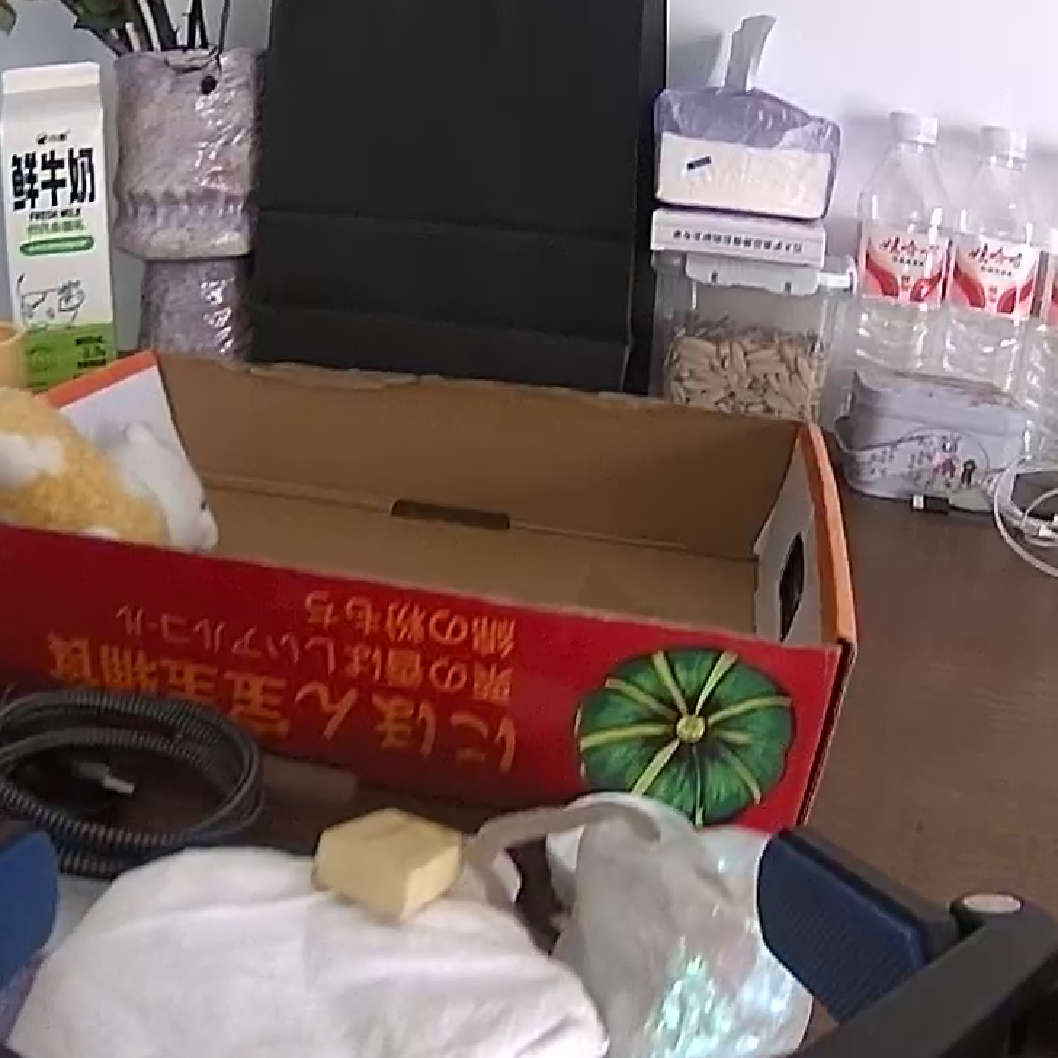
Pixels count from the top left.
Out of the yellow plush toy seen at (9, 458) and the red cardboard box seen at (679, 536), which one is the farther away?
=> The red cardboard box
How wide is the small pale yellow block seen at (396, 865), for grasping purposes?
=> Around 1.1 inches
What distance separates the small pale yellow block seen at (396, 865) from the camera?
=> Around 8.3 inches
